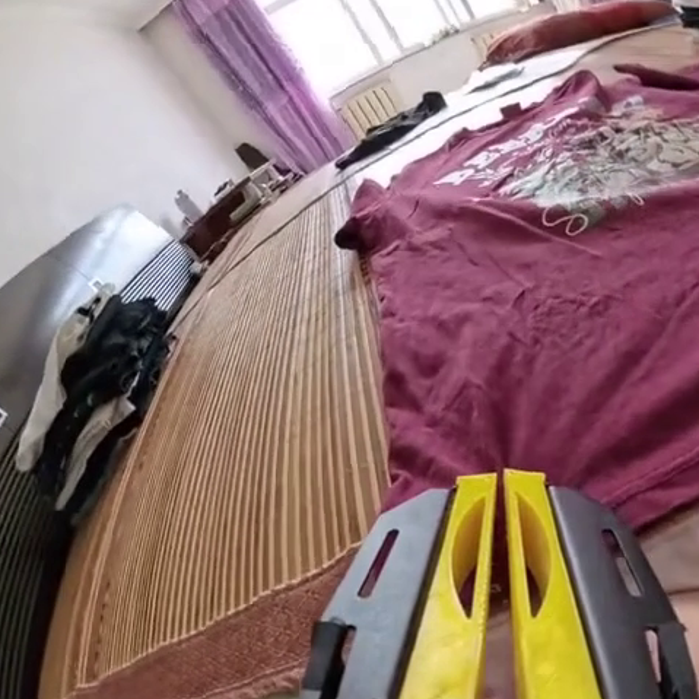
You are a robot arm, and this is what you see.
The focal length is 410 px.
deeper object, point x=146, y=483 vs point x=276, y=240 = point x=276, y=240
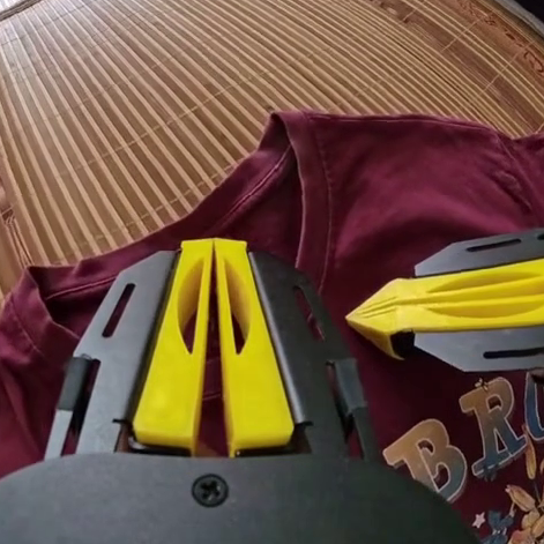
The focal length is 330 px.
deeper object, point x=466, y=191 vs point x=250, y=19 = point x=250, y=19
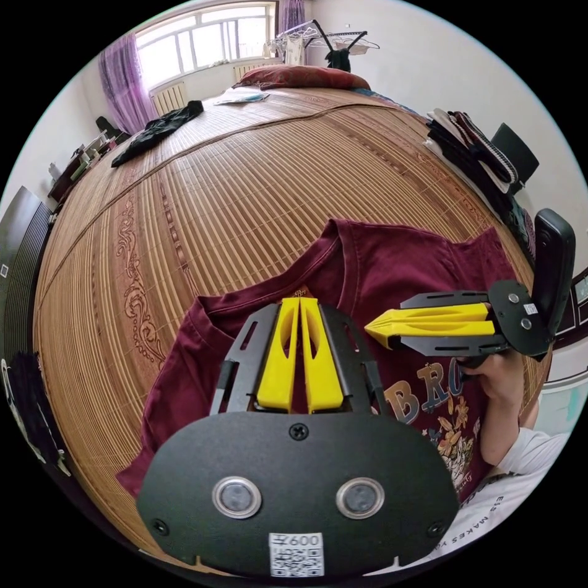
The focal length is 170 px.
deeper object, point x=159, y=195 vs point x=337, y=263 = point x=159, y=195
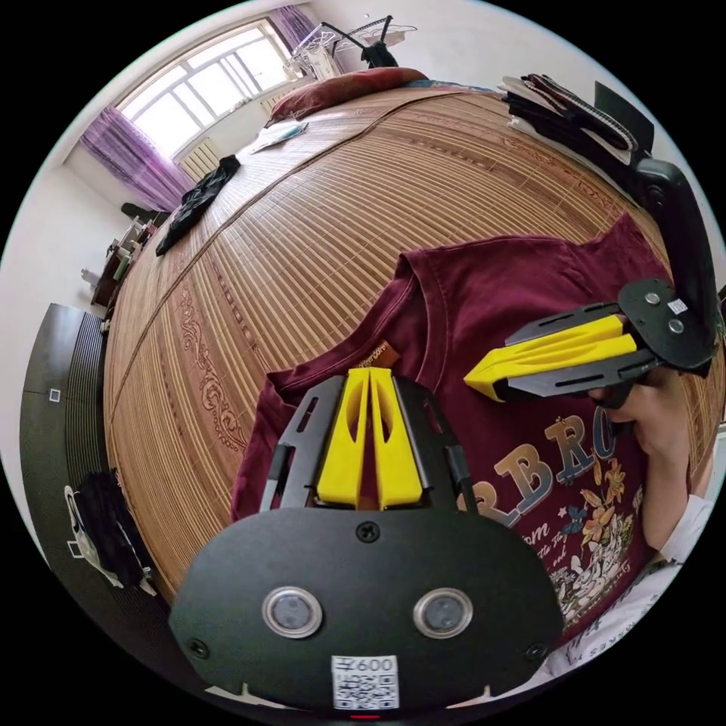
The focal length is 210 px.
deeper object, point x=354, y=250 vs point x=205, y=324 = point x=205, y=324
